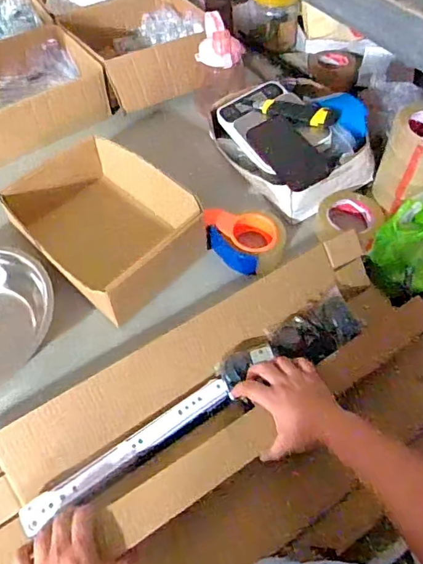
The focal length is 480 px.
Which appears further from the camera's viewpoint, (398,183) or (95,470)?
(398,183)

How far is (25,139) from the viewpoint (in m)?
0.953

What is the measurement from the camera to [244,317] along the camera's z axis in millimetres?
775

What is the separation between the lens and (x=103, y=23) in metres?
1.198

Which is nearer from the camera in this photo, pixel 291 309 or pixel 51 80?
pixel 291 309

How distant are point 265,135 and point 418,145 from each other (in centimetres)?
27.2

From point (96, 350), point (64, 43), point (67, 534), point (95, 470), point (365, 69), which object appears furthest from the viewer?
point (365, 69)

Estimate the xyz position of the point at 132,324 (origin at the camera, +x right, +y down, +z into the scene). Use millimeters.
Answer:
(-122, 61, 760)

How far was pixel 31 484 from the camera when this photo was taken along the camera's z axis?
26.16 inches

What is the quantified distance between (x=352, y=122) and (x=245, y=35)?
22.43 inches

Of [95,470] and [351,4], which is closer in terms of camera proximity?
[95,470]

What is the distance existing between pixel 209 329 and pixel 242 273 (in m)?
0.117

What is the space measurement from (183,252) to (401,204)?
369mm

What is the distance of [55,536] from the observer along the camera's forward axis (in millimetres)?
577

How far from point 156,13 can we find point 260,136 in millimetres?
584

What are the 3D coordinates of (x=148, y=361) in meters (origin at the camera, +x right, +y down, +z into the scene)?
(-0.090, 0.106, 0.701)

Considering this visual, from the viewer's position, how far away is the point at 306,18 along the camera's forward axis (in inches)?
46.21

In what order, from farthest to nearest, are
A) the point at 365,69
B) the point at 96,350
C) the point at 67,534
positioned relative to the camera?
the point at 365,69 → the point at 96,350 → the point at 67,534

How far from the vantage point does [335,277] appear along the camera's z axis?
796 mm

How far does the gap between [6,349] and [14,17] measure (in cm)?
87.4

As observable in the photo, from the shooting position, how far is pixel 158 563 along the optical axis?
0.654m

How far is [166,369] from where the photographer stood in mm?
708

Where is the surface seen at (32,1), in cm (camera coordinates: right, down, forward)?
(-45.8, -71.4, 111.8)
